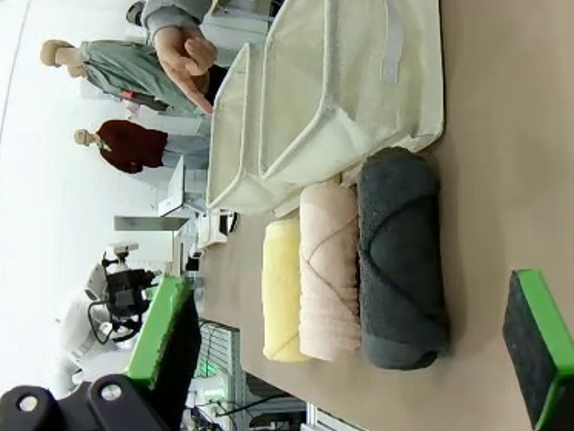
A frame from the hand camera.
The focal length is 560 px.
Question: How far should the jaws open to grab the dark grey towel at (402, 297)? Reply in plain English.
Answer: Measured across, the dark grey towel at (402, 297) comes to 7.3 cm.

Question: From this vantage point, how far off is the yellow towel at (279, 270)? Reply in plain English.
Answer: From the viewpoint of this photo, the yellow towel at (279, 270) is 79.5 cm away.

Question: How far is the dark grey towel at (402, 297) from me, looking through this camera? Reply in plain English.
Answer: The z-distance from the camera to the dark grey towel at (402, 297) is 48.4 cm.

